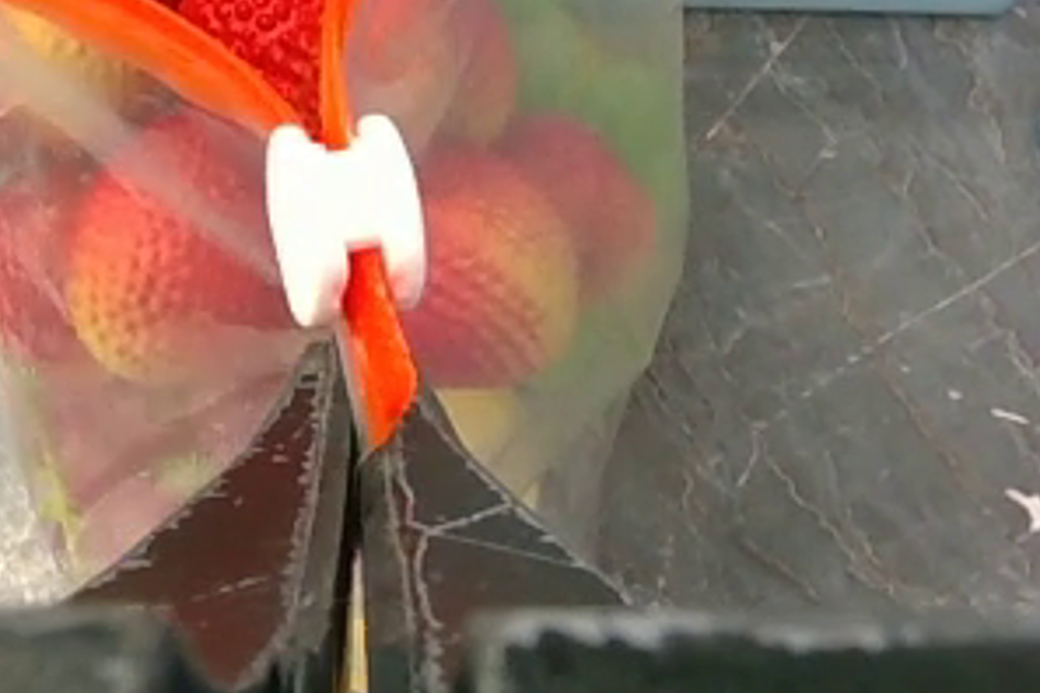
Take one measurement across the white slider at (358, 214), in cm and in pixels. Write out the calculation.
True span ≈ 1.2 cm
Opposite edges: (270, 232), (418, 203)
Span in pixels = sqrt((418 - 270)^2 + (232 - 203)^2) = 151 px
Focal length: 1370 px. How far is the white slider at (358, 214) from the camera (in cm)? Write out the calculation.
Depth = focal length * true span / span in pixels = 1370 * 1.2 / 151 = 10.9 cm
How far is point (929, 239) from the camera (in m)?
0.35
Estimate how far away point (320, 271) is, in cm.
10.7
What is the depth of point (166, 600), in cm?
8.1
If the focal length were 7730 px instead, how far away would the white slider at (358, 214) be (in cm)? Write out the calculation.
Depth = focal length * true span / span in pixels = 7730 * 1.2 / 151 = 61.4 cm
